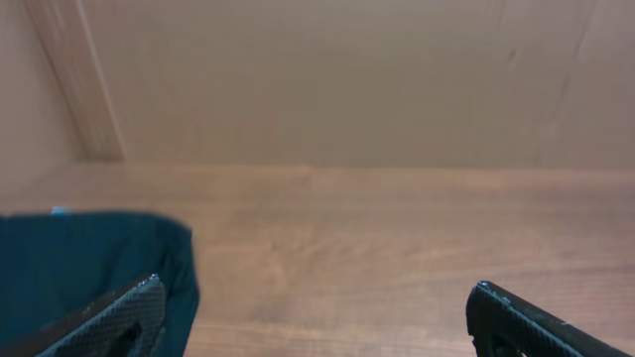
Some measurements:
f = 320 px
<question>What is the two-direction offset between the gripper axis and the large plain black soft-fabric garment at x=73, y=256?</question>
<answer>left: 25.9 centimetres and down: 15.0 centimetres</answer>
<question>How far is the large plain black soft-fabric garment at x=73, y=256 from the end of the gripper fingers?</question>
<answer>approx. 35.8 centimetres</answer>
